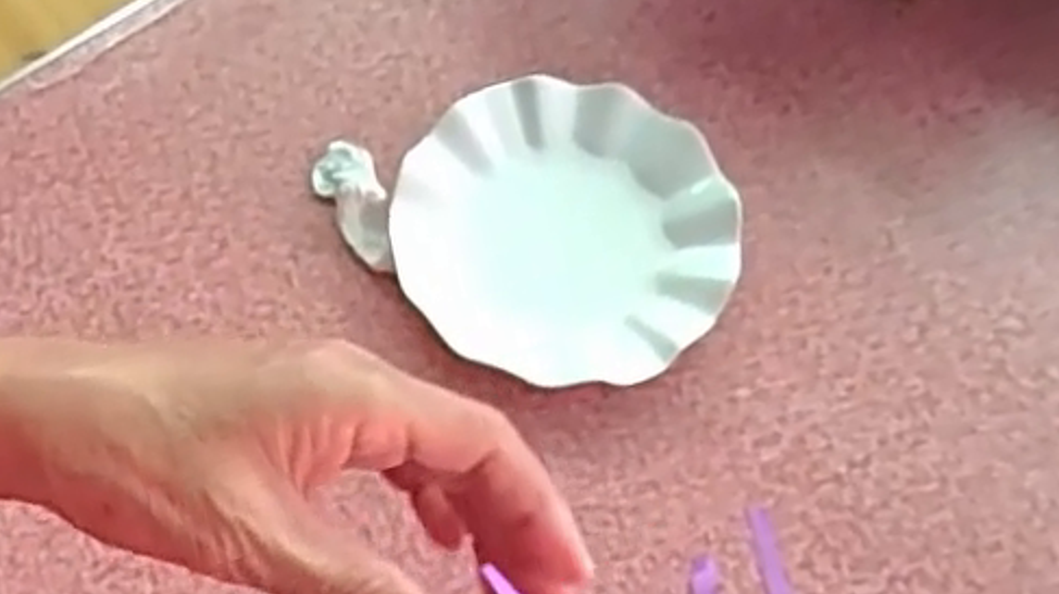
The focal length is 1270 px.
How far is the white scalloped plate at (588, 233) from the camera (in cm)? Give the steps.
Edges: (388, 231), (743, 231)
Real span: about 19.4 cm
Span in the image = 743 - 388 = 355 px
Distance = focal length * real span / span in the image = 1270 * 19.4 / 355 = 69.4 cm
